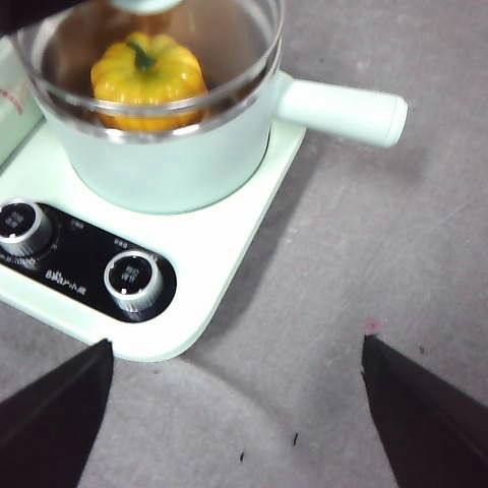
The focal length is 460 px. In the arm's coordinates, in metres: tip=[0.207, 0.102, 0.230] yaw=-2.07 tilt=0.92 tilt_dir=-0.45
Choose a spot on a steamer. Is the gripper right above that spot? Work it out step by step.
Steamer: pixel (178, 164)
Spot straight below the gripper: (252, 453)
Gap right in the image ≈ -0.040 m
Gap up in the image ≈ 0.141 m
Image right, in the arm's axes = (cos(yaw), sin(yaw)) = (cos(-2.07), sin(-2.07)) = (-0.479, -0.878)
Image up, in the arm's axes = (-sin(yaw), cos(yaw)) = (0.878, -0.479)
Move = gap right * image right + gap up * image up = -0.040 * (-0.479, -0.878) + 0.141 * (0.878, -0.479) = (0.143, -0.032) m
New position = tip + move = (0.207, 0.102) + (0.143, -0.032) = (0.350, 0.070) m
Length of the move = sqrt(0.143^2 + (-0.032)^2) = 0.147 m
Lined up (within 0.02 m)? 0.147 >= 0.02, so no
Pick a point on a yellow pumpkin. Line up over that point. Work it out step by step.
Yellow pumpkin: pixel (146, 81)
Spot straight below the gripper: (252, 453)
Gap right in the image ≈ -0.067 m
Gap up in the image ≈ 0.215 m
Image right, in the arm's axes = (cos(yaw), sin(yaw)) = (cos(-2.07), sin(-2.07)) = (-0.479, -0.878)
Image up, in the arm's axes = (-sin(yaw), cos(yaw)) = (0.878, -0.479)
Move = gap right * image right + gap up * image up = -0.067 * (-0.479, -0.878) + 0.215 * (0.878, -0.479) = (0.221, -0.044) m
New position = tip + move = (0.207, 0.102) + (0.221, -0.044) = (0.428, 0.058) m
Length of the move = sqrt(0.221^2 + (-0.044)^2) = 0.225 m
Lined up to begin with (within 0.02 m)? 0.225 >= 0.02, so no
